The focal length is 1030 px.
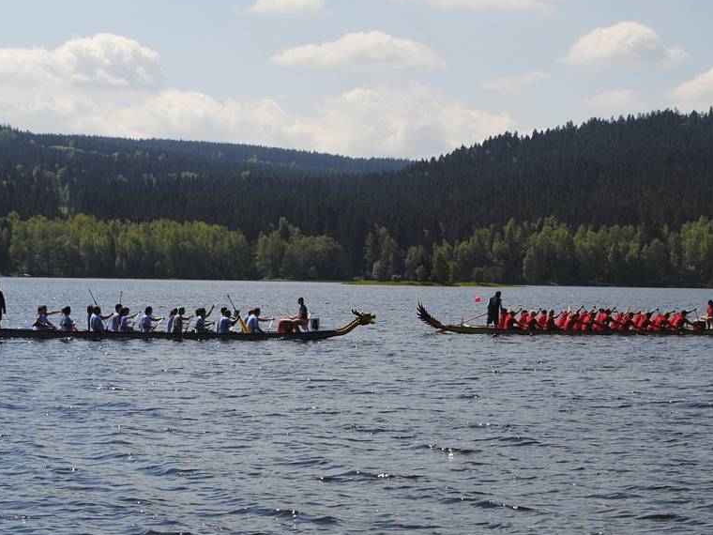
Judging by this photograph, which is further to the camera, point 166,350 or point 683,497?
point 166,350

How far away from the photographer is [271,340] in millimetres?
55763

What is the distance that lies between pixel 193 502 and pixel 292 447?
5277mm

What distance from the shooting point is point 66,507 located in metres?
19.3

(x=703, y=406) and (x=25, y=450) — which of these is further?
(x=703, y=406)

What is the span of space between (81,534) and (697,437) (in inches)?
643

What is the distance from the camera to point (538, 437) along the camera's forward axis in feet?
87.1

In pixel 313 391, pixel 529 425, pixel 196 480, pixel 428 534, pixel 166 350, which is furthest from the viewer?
pixel 166 350

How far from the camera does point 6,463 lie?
891 inches

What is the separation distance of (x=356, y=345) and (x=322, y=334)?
3.13 m

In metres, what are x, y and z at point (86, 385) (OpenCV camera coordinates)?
(-9.31, 4.07, 35.63)

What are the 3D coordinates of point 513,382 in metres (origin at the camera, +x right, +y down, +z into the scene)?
(5.88, 4.30, 38.61)

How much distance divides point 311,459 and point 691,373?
2420 centimetres

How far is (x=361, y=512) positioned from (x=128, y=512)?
4.32m

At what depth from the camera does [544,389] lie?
36.4 metres

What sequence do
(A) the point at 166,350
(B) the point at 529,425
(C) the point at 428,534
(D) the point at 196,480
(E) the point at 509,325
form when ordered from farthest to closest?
1. (E) the point at 509,325
2. (A) the point at 166,350
3. (B) the point at 529,425
4. (D) the point at 196,480
5. (C) the point at 428,534

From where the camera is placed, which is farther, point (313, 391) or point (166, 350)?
point (166, 350)

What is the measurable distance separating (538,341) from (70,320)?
25569 mm

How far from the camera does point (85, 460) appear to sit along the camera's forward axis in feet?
75.6

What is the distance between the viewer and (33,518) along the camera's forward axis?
18697mm

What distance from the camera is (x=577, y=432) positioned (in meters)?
27.4

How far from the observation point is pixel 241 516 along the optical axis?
1892cm

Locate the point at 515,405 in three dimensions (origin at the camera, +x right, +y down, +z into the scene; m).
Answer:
(5.01, 4.33, 32.55)
